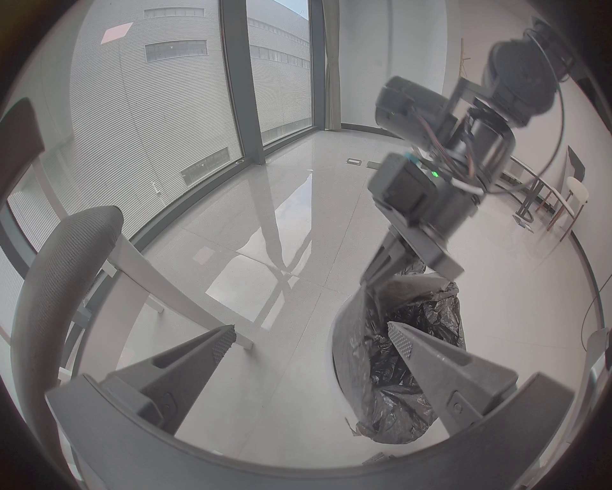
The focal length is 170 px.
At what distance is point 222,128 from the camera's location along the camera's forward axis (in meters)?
0.93

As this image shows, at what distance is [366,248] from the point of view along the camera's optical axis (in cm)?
61.9

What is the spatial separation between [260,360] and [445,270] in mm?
457

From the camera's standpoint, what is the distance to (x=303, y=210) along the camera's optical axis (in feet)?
2.58

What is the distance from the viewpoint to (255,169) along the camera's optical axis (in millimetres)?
1172

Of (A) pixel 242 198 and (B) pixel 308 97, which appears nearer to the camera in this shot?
(A) pixel 242 198

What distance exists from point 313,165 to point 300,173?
0.552ft

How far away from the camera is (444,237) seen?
0.10m

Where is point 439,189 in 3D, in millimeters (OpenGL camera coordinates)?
(98, 41, -98)

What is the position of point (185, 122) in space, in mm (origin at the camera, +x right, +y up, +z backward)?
(-715, 720, -685)

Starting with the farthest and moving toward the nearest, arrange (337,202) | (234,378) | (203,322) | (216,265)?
(337,202)
(216,265)
(234,378)
(203,322)

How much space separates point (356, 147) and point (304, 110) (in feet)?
3.04

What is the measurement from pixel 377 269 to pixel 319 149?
159.8 cm

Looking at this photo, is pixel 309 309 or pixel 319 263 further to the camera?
pixel 319 263

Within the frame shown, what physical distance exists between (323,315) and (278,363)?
181 mm

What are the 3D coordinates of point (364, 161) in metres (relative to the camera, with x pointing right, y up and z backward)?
(0.464, 0.677, -1.216)

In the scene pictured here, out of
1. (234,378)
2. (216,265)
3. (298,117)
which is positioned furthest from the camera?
(298,117)

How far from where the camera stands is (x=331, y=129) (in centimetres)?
202.8

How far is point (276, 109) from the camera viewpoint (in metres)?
1.31

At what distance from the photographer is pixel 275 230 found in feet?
2.31

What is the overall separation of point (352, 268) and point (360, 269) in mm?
31

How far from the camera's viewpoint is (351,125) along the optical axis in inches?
82.82

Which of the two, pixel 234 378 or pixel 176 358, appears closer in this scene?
pixel 176 358
